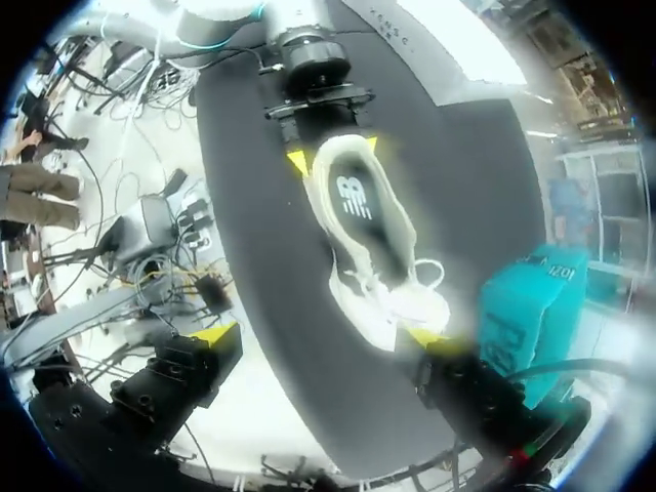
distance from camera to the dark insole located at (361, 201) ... 25.4 cm
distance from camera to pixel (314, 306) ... 31.0 cm
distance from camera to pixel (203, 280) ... 91.2 cm
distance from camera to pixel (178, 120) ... 92.4 cm
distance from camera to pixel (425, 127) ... 28.7 cm
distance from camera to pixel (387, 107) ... 28.0 cm
